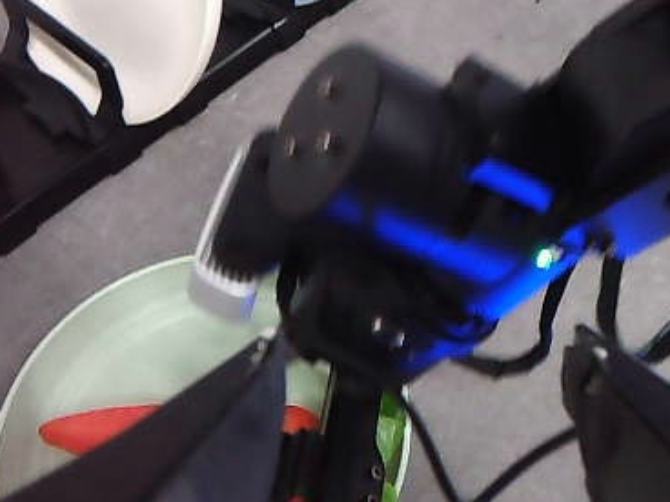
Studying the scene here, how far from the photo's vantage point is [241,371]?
117 millimetres

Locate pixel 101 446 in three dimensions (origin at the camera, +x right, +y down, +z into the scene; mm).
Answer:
(-26, 22, 98)

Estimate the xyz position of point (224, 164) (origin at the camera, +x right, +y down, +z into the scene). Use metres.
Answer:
(-0.072, -0.057, 0.549)

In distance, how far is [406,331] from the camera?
0.893 feet

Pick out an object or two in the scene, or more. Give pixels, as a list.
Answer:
- carrot (97, 430)

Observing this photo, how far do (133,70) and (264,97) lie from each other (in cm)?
9.4

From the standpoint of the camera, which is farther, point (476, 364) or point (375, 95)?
point (476, 364)

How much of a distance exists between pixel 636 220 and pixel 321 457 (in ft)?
0.47

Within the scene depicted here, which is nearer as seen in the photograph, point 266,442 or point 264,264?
point 266,442

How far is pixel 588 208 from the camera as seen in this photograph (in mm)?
246

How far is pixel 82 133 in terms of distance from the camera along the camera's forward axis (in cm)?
54.2

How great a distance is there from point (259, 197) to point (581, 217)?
108 mm

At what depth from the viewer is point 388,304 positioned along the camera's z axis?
0.879 ft

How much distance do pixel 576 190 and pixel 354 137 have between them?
7.3cm

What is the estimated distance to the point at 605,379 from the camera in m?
0.11

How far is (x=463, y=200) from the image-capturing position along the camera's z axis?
239 mm

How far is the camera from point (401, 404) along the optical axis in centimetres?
42.8

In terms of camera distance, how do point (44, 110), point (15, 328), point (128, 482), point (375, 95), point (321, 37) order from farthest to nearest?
point (321, 37) > point (44, 110) > point (15, 328) > point (375, 95) > point (128, 482)
